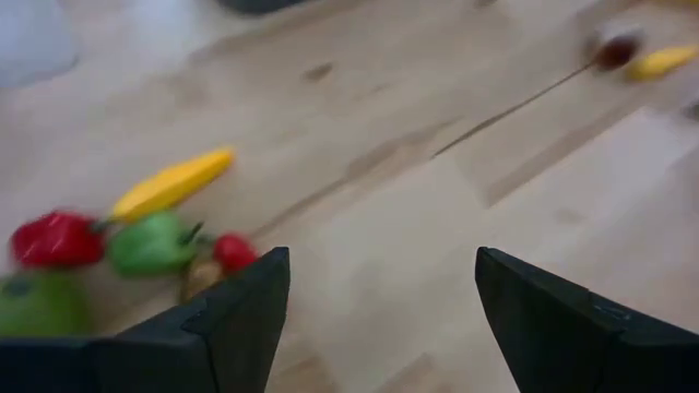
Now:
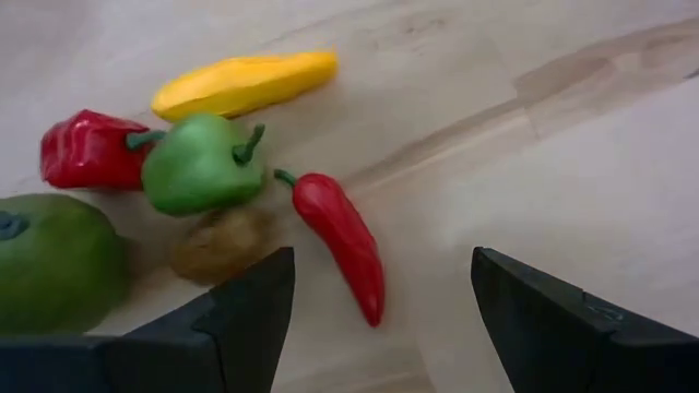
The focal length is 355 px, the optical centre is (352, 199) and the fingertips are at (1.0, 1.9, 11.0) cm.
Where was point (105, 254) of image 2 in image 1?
[77, 308]
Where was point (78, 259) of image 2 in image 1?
[63, 309]
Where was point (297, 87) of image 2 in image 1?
[209, 177]
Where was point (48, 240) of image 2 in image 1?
[45, 297]
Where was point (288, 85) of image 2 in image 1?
[203, 177]
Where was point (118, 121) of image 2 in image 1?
[81, 216]
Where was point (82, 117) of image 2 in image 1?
[54, 216]
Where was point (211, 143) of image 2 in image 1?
[164, 232]
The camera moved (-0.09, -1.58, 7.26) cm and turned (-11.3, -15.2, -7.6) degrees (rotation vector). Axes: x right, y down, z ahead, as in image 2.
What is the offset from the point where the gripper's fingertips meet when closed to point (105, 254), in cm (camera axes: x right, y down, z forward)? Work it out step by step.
Same point in image 1: (77, 308)
Lens distortion: small
With the camera's turn undone = (77, 308) rotated by (11.3, 15.2, 7.6) degrees = (204, 200)
Disparity in x = 204 - 105 = 99 px
Pixels from centre = 204 - 352 = -148 px
Depth = (focal length × move right - pixels from centre × move ahead) / disparity = (355 × (-0.09) - (-148) × 7.26) / 99 = (-31.95 - (-1074.48)) / 99 = 1042.53 / 99 = 10.5 cm
Right of the camera = (x - centre x) × depth / focal length = (105 - 352) × 10.5 / 355 = -7.3 cm
Down from the camera = (y - centre y) × depth / focal length = (254 - 199) × 10.5 / 355 = 1.6 cm
From the fingertips = (right, down, depth) - fingertips = (-7.3, 1.6, 10.5) - (1.0, 1.9, 11.0) = (-8.3, -0.3, -0.5) cm
Between the fingers? no
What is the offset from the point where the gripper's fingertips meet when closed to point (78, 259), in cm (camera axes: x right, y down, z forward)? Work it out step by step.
Same point in image 1: (63, 309)
Lens distortion: small
With the camera's turn undone = (63, 309) rotated by (11.3, 15.2, 7.6) degrees = (194, 199)
Disparity in x = 194 - 78 = 116 px
Pixels from centre = 194 - 352 = -158 px
Depth = (focal length × move right - pixels from centre × move ahead) / disparity = (355 × (-0.09) - (-158) × 7.26) / 116 = (-31.95 - (-1147.08)) / 116 = 1115.13 / 116 = 9.6 cm
Right of the camera = (x - centre x) × depth / focal length = (78 - 352) × 9.6 / 355 = -7.4 cm
Down from the camera = (y - centre y) × depth / focal length = (259 - 199) × 9.6 / 355 = 1.6 cm
From the fingertips = (right, down, depth) - fingertips = (-7.4, 1.6, 9.6) - (1.0, 1.9, 11.0) = (-8.4, -0.3, -1.4) cm
Between the fingers? no
